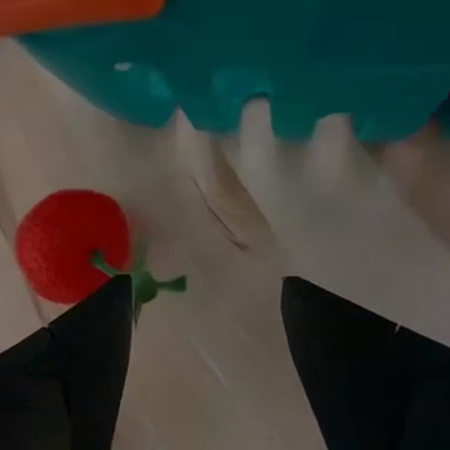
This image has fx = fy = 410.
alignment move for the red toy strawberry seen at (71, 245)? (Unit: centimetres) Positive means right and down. (-4.2, -0.5)
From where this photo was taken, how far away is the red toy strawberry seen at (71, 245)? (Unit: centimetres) 13.2
